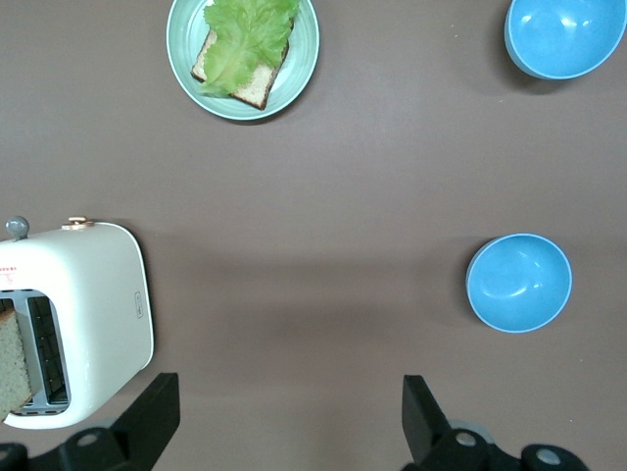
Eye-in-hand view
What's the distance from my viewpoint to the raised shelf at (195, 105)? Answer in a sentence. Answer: I can't tell, because I don't see any raised shelf.
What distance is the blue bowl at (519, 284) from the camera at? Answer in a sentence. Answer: The distance between the camera and the blue bowl at (519, 284) comes out to 54 centimeters.
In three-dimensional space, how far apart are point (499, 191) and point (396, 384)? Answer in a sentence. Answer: Point (499, 191) and point (396, 384) sit about 32 centimeters from each other.
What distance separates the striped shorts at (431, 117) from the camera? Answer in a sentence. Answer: This photo doesn't show any striped shorts.
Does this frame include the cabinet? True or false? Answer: false
